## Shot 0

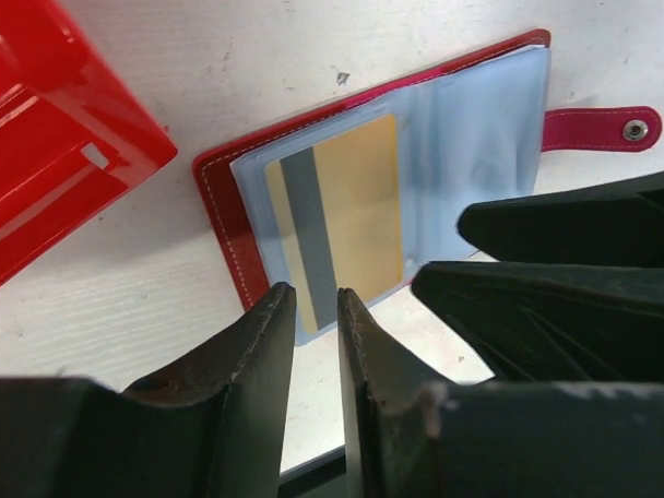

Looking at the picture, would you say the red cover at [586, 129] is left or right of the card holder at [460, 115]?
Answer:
right
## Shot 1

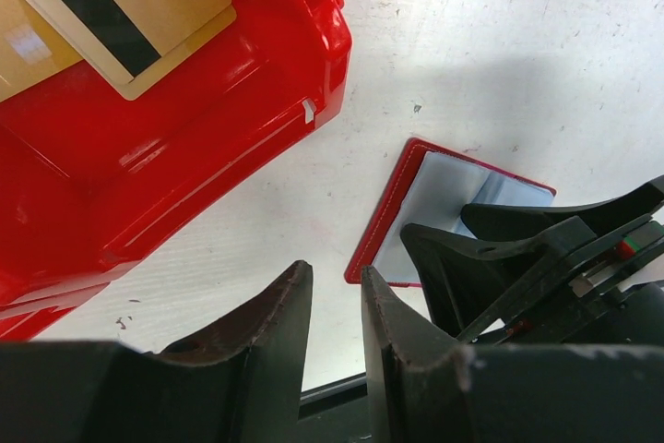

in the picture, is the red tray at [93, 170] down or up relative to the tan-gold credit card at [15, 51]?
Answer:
down
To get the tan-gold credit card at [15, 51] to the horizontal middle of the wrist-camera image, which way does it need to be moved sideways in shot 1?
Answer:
right
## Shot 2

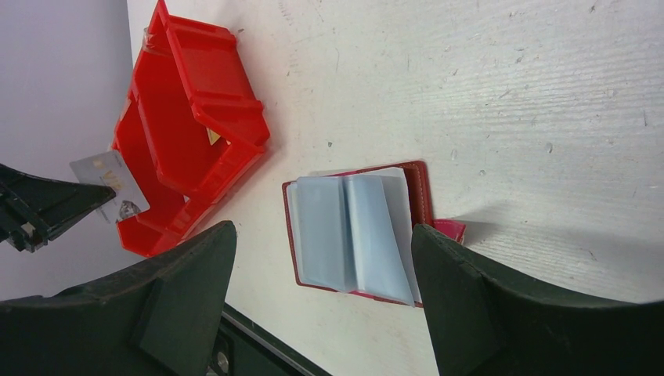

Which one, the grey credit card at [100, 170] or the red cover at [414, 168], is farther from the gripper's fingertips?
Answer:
grey credit card
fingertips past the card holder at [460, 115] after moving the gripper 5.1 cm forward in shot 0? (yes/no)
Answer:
No.
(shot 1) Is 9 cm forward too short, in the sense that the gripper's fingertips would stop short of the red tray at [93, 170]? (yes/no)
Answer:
No.
